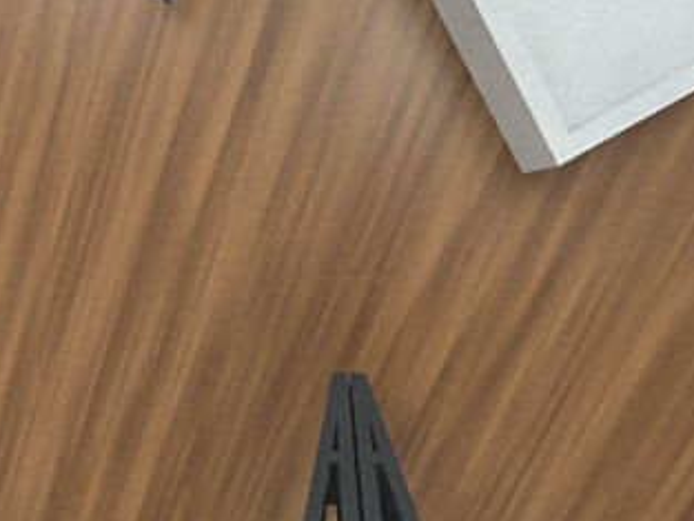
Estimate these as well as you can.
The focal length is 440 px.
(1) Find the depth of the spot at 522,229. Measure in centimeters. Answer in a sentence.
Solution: Along the camera's viewing axis, the spot at 522,229 is 12.3 cm out.
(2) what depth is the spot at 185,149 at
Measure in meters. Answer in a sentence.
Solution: In this image, the depth of the spot at 185,149 is roughly 0.124 m.
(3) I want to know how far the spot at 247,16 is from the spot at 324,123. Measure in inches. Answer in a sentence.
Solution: From the spot at 247,16 to the spot at 324,123 it is 1.4 in.
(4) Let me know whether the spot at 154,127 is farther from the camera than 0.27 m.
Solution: no
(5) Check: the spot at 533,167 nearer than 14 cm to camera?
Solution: yes
